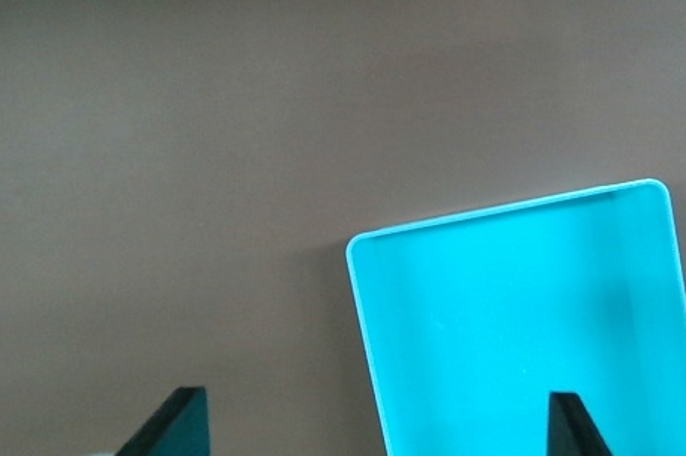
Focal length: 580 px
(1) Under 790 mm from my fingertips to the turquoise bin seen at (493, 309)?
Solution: Yes
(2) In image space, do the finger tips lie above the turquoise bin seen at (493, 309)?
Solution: No
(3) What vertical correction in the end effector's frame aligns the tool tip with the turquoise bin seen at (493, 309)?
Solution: Down 88 mm
